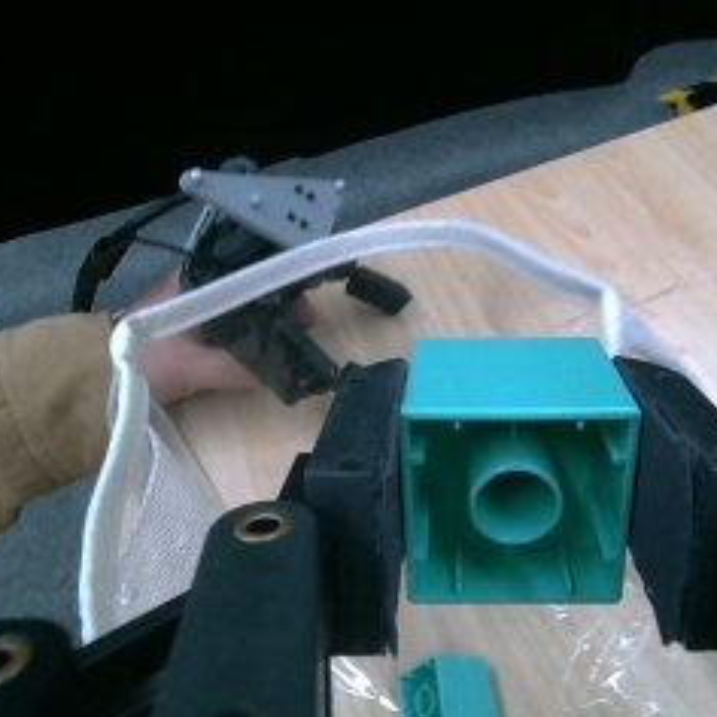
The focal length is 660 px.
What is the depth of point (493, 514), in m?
0.09
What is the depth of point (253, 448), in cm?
39.4
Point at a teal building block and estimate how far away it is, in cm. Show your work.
Location: (445, 688)
Endpoints: (402, 691), (490, 691)
Span in the image = 490 - 402 = 88 px
True span ~ 4.1 cm
Distance from the camera = focal length * true span / span in the image = 660 * 4.1 / 88 = 30.7 cm
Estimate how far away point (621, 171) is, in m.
0.51
